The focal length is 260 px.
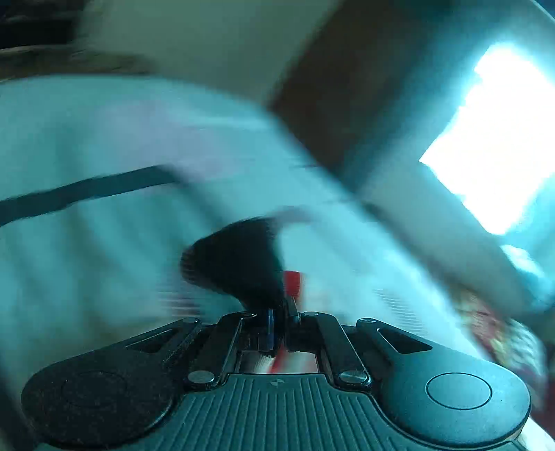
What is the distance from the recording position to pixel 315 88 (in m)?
1.590

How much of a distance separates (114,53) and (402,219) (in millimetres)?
2025

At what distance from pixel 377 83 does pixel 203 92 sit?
151.3cm

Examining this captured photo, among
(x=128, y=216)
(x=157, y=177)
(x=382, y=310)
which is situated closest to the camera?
(x=128, y=216)

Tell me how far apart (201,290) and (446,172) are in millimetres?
1929

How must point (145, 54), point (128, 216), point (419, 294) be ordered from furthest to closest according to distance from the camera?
point (145, 54) > point (419, 294) > point (128, 216)

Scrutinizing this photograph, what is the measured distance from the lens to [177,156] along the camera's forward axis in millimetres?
237

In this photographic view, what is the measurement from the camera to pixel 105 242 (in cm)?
13.7

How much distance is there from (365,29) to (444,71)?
63.6 centimetres

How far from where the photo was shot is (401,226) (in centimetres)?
165.1

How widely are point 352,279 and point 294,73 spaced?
6.107ft

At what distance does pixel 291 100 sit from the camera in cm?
168.8

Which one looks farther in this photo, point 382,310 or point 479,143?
point 479,143

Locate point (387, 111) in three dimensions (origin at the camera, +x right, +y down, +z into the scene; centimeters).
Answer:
(71.7, -84.2, 141.8)

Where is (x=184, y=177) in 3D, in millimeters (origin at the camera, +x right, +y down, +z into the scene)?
(-87, -59, 223)

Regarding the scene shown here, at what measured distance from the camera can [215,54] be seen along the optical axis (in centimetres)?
127.8

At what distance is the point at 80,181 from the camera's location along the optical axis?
14.8 centimetres

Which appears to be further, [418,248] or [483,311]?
[418,248]

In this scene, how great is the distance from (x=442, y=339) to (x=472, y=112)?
1.836m

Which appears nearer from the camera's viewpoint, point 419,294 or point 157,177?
point 157,177

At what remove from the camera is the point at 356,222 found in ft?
1.308

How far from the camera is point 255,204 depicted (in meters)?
0.263

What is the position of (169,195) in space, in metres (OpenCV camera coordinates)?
(-0.089, -0.038, 0.198)
